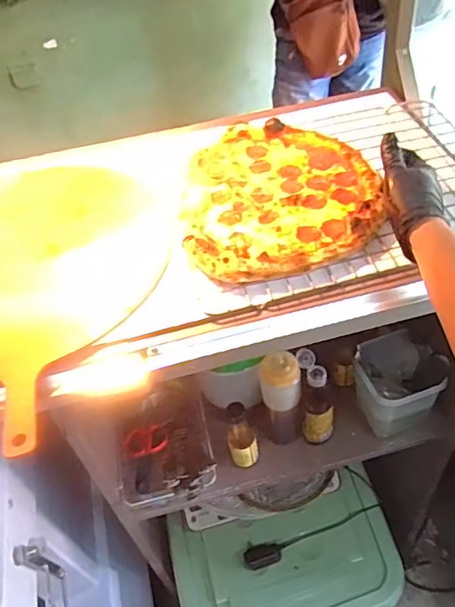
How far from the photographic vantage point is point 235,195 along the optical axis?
0.72 m

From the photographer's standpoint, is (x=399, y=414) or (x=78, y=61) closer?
(x=399, y=414)

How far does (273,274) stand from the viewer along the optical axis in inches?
24.21

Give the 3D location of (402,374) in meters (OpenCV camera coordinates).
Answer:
(0.319, 0.129, 0.959)

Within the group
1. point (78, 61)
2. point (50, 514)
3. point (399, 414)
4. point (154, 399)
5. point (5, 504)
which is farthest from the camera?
point (78, 61)

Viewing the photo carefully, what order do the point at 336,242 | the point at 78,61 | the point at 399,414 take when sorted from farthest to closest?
the point at 78,61
the point at 399,414
the point at 336,242

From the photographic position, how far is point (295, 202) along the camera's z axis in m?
0.69

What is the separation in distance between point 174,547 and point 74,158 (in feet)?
2.69

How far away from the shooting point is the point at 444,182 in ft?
2.33

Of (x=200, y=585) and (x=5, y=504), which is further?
(x=200, y=585)

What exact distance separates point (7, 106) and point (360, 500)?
1.76 m

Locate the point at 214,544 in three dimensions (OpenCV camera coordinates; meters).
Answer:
(-0.028, 0.508, 1.119)

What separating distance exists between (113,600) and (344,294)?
898 mm

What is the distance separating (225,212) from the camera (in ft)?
2.28

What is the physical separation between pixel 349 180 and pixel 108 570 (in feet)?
3.19

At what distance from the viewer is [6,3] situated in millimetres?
1697

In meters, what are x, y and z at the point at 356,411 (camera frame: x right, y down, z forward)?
(0.242, 0.202, 0.988)

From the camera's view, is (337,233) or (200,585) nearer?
(337,233)

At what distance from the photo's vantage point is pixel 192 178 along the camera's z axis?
75.0cm

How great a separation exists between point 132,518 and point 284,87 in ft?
4.37

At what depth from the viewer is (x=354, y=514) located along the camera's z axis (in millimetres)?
1125

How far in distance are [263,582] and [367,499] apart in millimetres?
281

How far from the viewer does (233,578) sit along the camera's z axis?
3.513 feet
